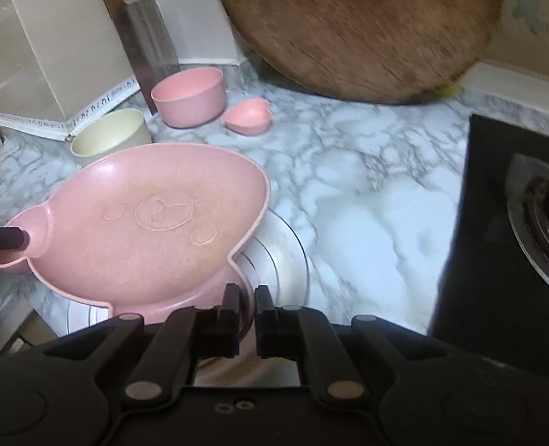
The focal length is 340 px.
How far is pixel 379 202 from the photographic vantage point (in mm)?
331

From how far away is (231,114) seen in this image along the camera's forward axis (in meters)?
0.453

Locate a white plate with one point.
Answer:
[281,262]

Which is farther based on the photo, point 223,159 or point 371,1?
point 371,1

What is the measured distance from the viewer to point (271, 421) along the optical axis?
5.1 centimetres

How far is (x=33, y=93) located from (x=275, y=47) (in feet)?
1.245

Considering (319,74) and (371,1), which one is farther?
(319,74)

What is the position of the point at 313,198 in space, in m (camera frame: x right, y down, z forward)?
(0.040, -0.024, 0.348)

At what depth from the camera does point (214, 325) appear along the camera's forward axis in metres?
0.098

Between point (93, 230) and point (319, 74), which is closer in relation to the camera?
point (93, 230)

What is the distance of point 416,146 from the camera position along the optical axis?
1.258 feet

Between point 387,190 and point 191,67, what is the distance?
1.318ft

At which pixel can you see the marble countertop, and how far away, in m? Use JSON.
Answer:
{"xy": [369, 184], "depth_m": 0.350}

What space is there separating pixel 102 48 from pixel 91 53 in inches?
0.87

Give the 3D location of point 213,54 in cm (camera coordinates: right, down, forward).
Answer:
(-9.7, -27.8, 51.0)

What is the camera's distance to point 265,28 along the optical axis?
0.422 m

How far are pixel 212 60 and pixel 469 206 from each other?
17.44 inches

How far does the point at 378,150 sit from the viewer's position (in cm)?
38.7

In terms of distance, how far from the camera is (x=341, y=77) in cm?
44.3
